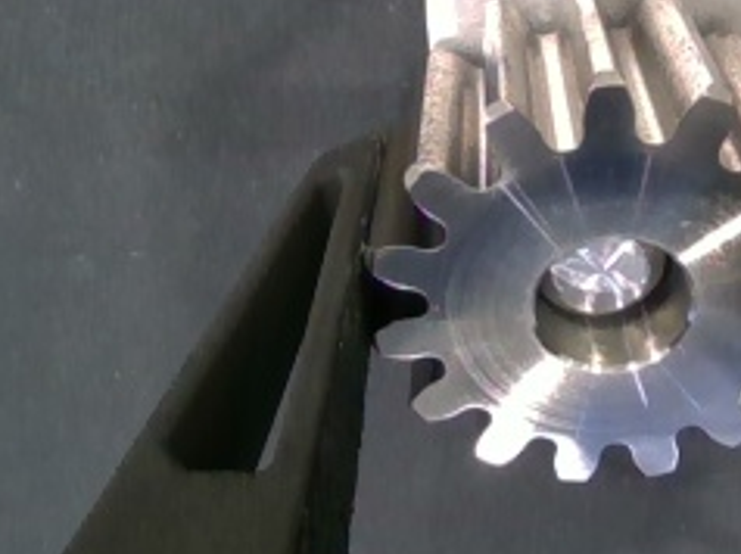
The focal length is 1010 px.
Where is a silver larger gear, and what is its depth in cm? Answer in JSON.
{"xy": [624, 194], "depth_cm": 9.8}
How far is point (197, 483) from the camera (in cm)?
7.4
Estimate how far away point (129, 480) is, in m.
0.075
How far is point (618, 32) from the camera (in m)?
0.116
